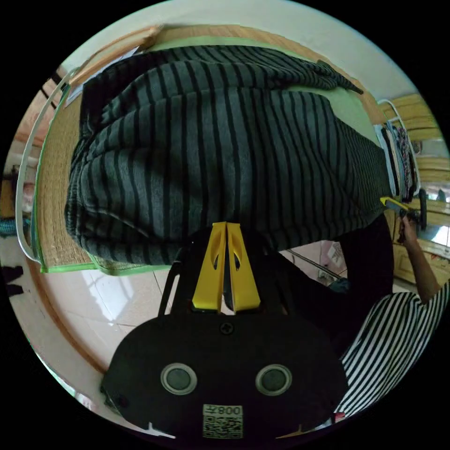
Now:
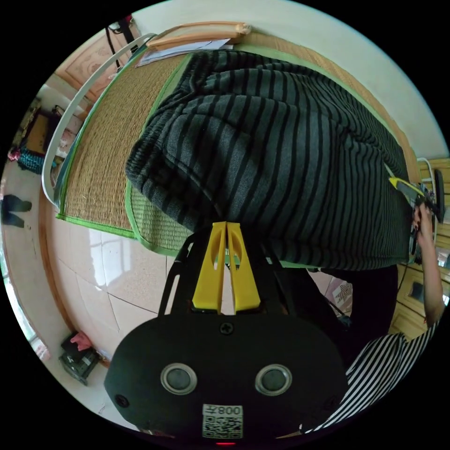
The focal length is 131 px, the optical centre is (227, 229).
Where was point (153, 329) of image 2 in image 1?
on the gripper
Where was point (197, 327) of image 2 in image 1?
on the gripper
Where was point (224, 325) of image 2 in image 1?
on the gripper
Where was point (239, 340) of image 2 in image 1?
on the gripper
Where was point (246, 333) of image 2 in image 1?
on the gripper
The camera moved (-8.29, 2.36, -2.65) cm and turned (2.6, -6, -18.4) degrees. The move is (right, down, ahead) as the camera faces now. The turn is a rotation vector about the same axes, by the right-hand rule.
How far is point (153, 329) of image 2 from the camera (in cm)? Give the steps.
Same point in image 1: it moves with the camera, so can't triangulate
Depth by eye ≈ 4.3 cm
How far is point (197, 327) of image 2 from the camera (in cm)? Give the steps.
Same point in image 1: it moves with the camera, so can't triangulate
Depth by eye ≈ 4.6 cm
